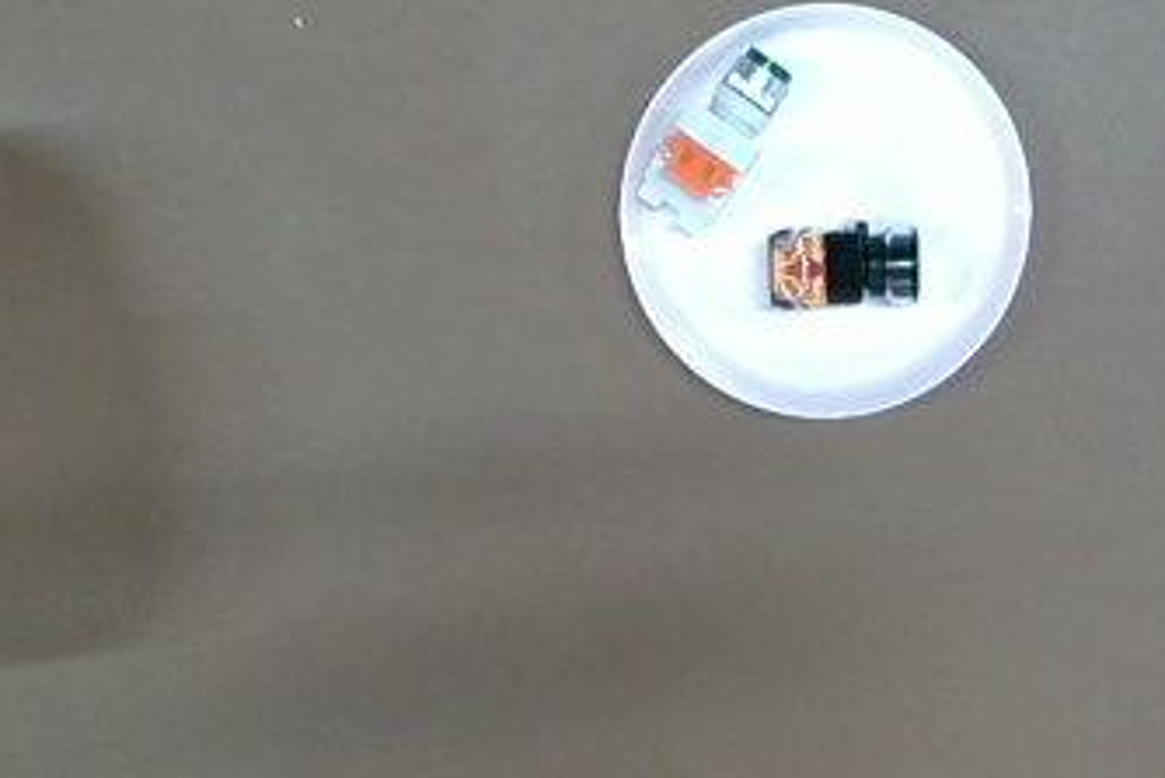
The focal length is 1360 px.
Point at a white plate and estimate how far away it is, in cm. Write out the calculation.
Pixel: (891, 130)
Edge pixels: (826, 5), (826, 416)
Apparent span = 416 − 5 = 411 px
Physical span ≈ 18.4 cm
Distance = focal length × physical span / apparent span = 1360 × 18.4 / 411 = 60.9 cm
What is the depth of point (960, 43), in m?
0.61
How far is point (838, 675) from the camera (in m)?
0.65
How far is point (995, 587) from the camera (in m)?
0.64
